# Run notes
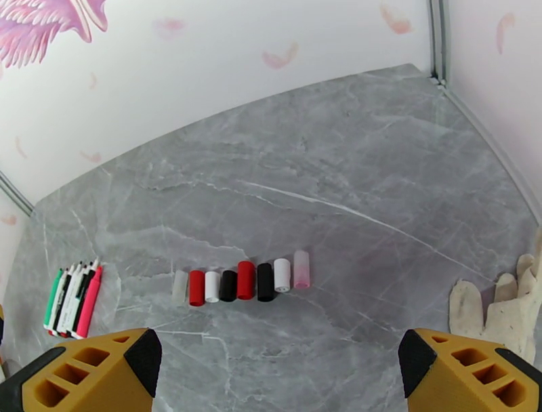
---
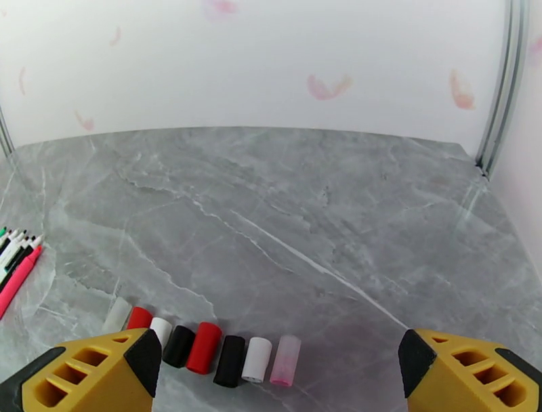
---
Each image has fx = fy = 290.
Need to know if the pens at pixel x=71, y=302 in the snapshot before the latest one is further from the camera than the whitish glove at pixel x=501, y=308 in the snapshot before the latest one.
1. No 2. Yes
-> 2.
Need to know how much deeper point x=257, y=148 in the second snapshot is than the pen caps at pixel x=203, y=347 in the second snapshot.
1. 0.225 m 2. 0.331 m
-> 1.
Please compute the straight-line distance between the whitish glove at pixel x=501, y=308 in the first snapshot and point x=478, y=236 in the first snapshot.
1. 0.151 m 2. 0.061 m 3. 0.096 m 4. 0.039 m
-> 3.
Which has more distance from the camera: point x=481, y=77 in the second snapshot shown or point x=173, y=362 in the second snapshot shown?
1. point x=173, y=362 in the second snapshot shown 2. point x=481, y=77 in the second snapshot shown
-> 2.
